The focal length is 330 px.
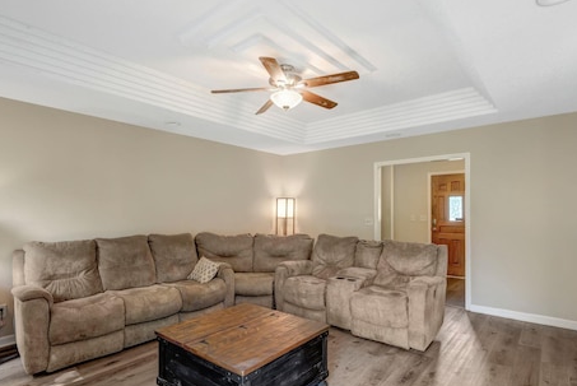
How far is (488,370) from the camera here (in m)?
2.78

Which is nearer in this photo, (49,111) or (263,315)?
(263,315)

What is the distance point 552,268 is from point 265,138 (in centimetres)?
398

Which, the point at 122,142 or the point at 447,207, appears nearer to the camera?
the point at 122,142

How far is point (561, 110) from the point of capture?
3827mm

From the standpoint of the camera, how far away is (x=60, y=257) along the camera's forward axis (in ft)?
10.3

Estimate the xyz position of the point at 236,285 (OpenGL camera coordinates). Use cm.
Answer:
(-68, -121, -414)

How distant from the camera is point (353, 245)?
175 inches

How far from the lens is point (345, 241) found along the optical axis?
450 centimetres

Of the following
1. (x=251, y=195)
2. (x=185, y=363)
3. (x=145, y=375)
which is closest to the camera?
(x=185, y=363)

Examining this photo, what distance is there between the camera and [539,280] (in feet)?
13.0

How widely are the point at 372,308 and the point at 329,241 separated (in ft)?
4.62

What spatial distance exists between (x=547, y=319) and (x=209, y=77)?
15.6 ft

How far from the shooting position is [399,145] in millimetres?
5093

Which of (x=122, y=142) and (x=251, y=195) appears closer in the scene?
(x=122, y=142)

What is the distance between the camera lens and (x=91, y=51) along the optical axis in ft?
9.43

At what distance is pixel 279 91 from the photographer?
9.32 feet

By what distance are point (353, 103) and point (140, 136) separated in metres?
2.84

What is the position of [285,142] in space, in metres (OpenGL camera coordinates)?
(-0.06, 0.80, -5.24)

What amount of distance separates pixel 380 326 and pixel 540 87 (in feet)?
8.95

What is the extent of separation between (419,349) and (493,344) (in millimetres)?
842

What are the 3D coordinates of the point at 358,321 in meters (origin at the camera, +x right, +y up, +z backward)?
(0.74, -1.38, -3.44)

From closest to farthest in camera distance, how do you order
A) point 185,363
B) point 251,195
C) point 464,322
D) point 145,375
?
point 185,363 → point 145,375 → point 464,322 → point 251,195
